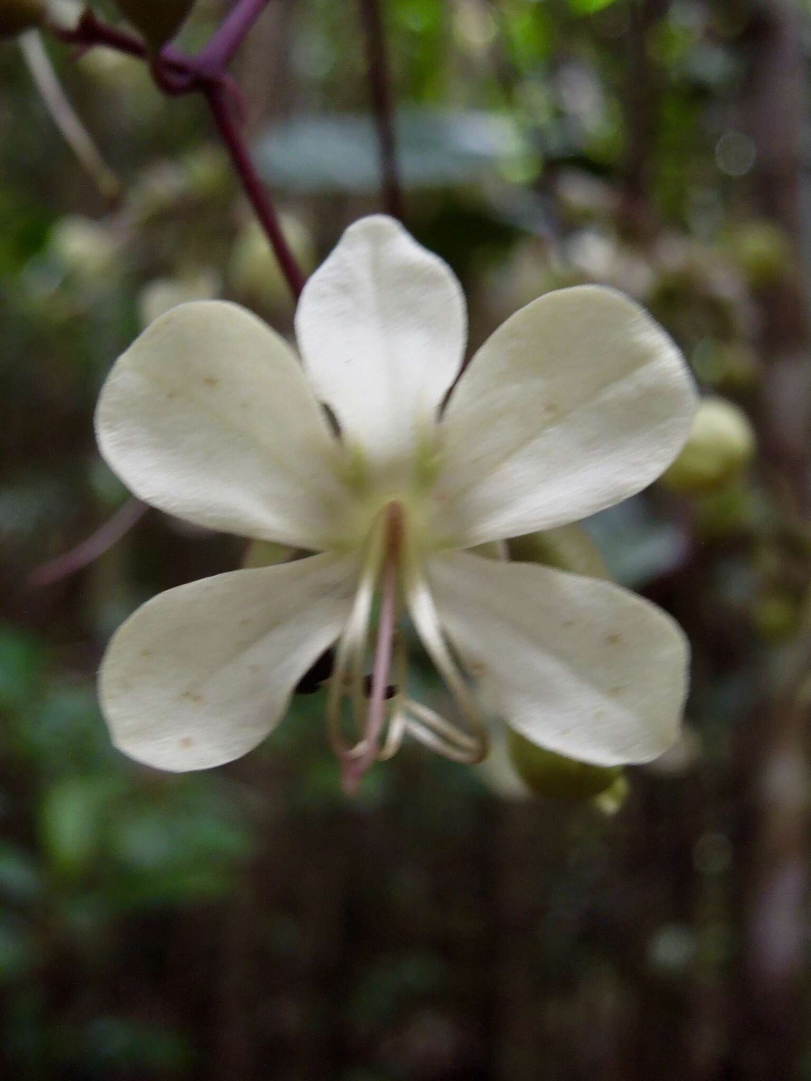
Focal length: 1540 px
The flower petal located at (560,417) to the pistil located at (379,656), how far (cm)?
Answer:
1.8cm
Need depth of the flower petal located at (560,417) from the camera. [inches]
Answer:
3.5in
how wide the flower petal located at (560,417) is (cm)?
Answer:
1.2cm
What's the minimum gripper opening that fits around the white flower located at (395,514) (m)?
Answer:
0.032m
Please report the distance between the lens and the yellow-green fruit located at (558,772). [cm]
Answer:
9.4cm
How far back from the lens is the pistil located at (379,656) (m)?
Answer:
0.093m
